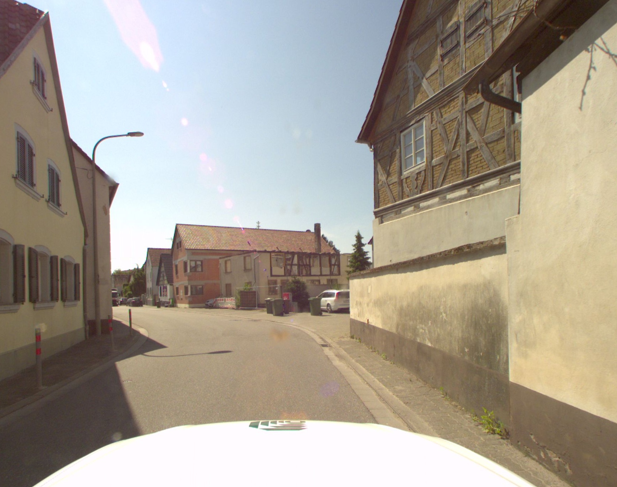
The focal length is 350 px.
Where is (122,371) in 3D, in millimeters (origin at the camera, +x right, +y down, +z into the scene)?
(-3740, 2511, 6305)

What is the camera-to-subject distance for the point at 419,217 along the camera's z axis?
9.86 meters

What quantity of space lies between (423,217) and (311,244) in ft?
137

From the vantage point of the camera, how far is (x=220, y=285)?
41.6 meters

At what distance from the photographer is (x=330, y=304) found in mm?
22172

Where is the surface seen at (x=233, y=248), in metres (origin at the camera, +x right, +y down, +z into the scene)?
(-9.58, 0.71, 43.19)

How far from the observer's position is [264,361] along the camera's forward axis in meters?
7.13

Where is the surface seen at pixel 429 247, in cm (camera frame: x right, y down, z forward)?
(310, 16, 949)

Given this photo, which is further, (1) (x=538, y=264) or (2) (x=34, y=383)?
(2) (x=34, y=383)

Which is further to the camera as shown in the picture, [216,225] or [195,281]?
[216,225]

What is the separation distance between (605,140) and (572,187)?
0.34 m

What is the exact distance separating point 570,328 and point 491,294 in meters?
1.19

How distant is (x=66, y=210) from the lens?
10.1 meters

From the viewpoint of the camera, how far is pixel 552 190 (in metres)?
2.86

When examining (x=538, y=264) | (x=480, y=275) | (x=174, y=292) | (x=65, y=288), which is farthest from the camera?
(x=174, y=292)

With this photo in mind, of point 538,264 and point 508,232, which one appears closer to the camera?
point 538,264

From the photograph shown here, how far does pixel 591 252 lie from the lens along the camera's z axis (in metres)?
2.48

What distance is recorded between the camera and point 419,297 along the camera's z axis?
575 centimetres

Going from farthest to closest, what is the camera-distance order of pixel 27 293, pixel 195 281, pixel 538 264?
1. pixel 195 281
2. pixel 27 293
3. pixel 538 264

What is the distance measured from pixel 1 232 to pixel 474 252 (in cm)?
793

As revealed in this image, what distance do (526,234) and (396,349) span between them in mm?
4098

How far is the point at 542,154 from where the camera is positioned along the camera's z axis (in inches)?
118

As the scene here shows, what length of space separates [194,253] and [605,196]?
41128 millimetres
